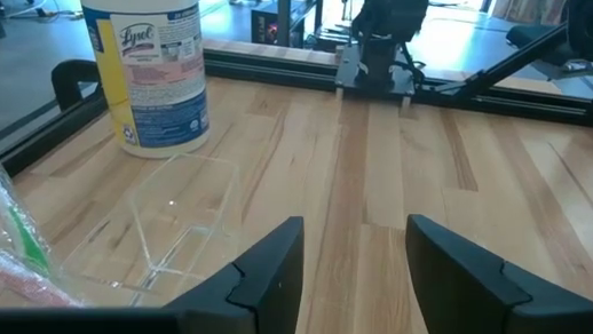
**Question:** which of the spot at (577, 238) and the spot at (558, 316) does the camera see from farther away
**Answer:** the spot at (577, 238)

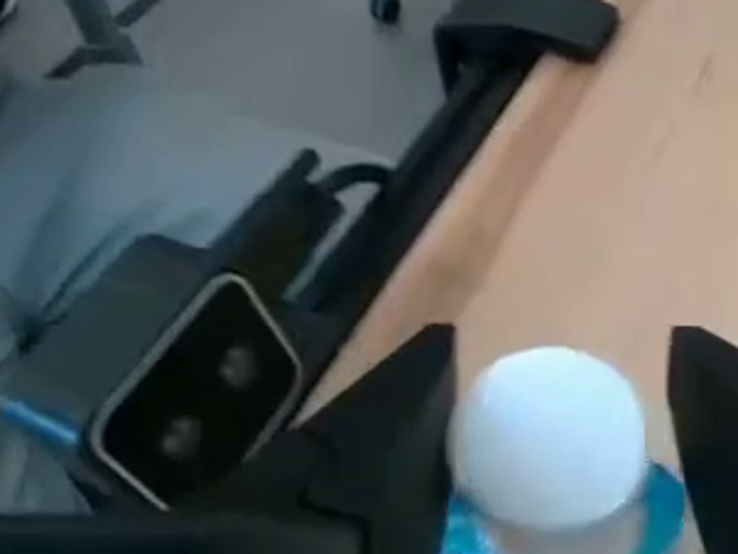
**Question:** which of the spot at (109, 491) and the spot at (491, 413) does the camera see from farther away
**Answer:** the spot at (109, 491)

